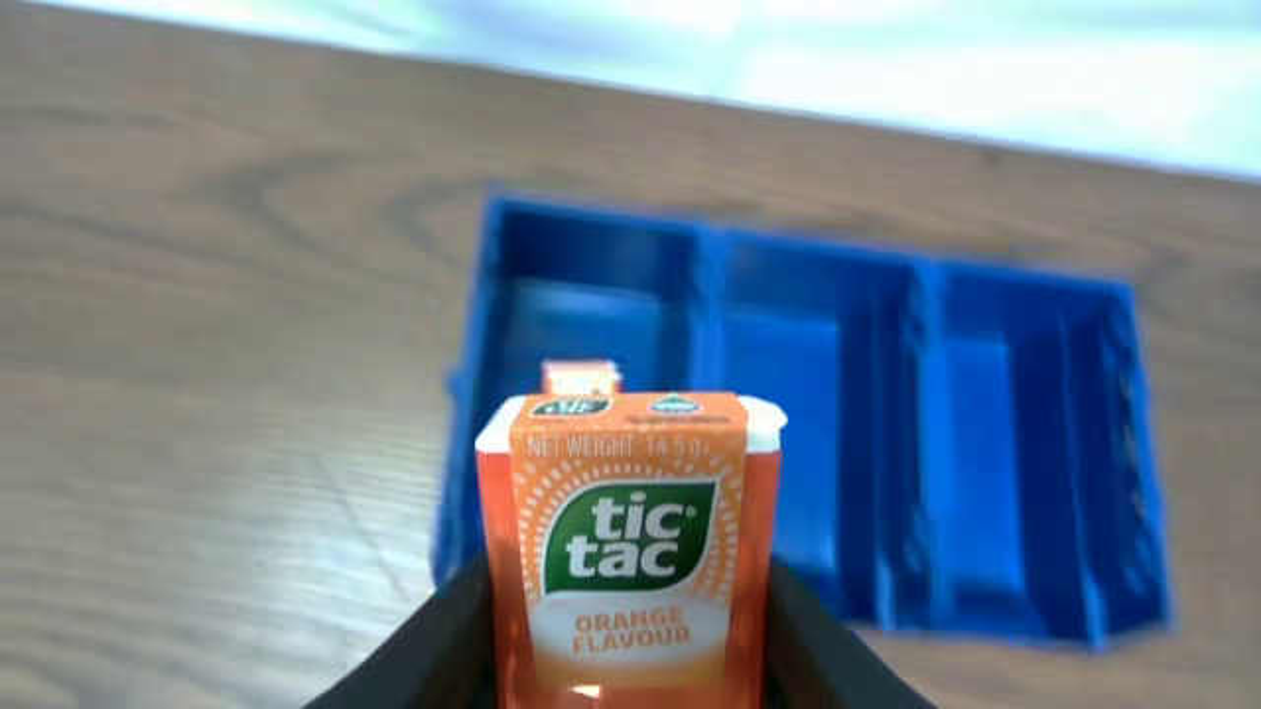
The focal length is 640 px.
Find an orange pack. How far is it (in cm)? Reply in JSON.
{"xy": [627, 479], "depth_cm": 7.6}
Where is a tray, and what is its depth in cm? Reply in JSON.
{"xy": [970, 522], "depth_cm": 33.0}
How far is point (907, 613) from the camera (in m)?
0.271
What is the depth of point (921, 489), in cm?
25.8
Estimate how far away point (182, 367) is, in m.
0.316
